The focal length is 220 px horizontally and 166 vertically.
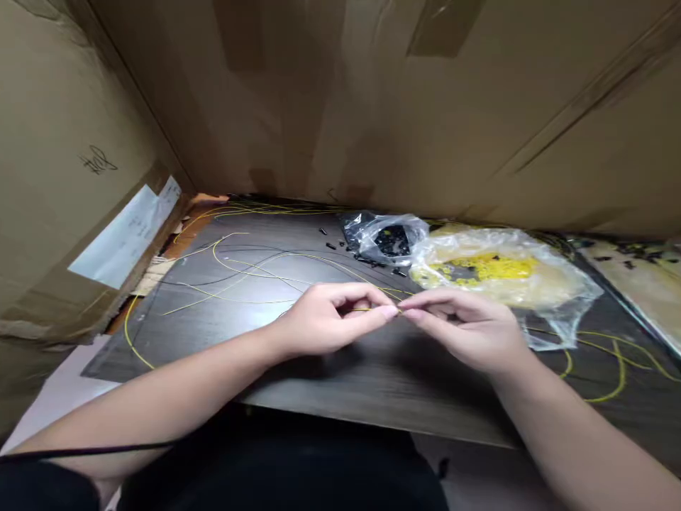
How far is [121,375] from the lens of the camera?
22.2 centimetres

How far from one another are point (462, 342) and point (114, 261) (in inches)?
17.27

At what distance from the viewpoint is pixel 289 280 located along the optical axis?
1.181 ft

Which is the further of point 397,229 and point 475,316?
point 397,229

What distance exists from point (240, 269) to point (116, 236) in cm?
18.4

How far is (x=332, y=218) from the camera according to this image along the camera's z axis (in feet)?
1.640

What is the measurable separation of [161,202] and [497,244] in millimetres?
606

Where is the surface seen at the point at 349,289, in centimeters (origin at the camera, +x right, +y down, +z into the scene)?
(0.7, 4.2, 21.6)

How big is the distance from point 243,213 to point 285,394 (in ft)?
1.428

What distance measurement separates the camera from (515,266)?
18.15 inches

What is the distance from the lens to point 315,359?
0.285 m

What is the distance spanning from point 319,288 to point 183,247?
338mm

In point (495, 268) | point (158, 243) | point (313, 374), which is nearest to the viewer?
point (313, 374)

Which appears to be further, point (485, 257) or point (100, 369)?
point (485, 257)

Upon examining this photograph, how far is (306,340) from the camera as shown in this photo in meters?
0.195

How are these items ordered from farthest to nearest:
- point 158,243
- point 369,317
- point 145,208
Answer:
point 158,243 > point 145,208 > point 369,317

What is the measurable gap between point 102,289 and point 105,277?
0.072 ft

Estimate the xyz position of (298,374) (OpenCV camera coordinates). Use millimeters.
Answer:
(-52, 192, 269)

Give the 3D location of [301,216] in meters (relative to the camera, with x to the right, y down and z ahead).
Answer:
(-0.090, -0.117, 0.494)

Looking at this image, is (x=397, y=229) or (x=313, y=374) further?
(x=397, y=229)

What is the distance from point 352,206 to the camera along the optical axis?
53.0 centimetres

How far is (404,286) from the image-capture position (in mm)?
398

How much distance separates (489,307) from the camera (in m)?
0.215
